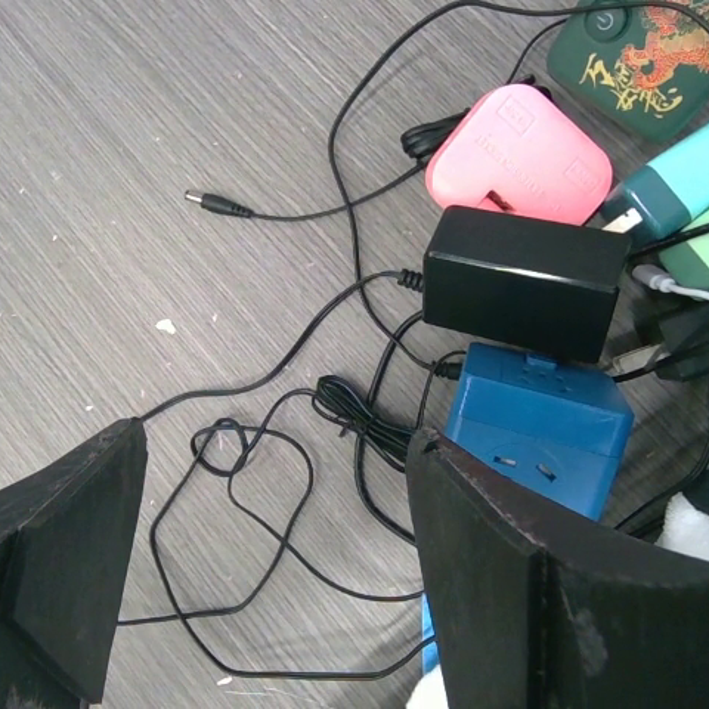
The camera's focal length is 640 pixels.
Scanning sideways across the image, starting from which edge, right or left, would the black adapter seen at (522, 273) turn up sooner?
right
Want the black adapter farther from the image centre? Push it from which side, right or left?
left
